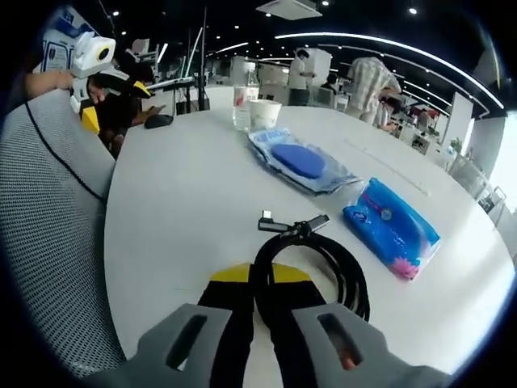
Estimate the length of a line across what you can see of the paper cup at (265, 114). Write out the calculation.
Actual span ≈ 6.0 cm
Edges: (250, 115), (278, 114)
Apparent span = √((278 − 250)² + (115 − 114)²) = 28 px
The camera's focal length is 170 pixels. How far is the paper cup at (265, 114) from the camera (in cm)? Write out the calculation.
Distance from the camera = focal length × actual span / apparent span = 170 × 6.0 / 28 = 36.4 cm
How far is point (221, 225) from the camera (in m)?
0.174
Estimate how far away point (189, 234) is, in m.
0.159
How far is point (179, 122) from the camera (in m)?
0.469
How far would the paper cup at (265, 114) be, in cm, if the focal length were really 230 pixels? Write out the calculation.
Distance from the camera = focal length × actual span / apparent span = 230 × 6.0 / 28 = 49.3 cm
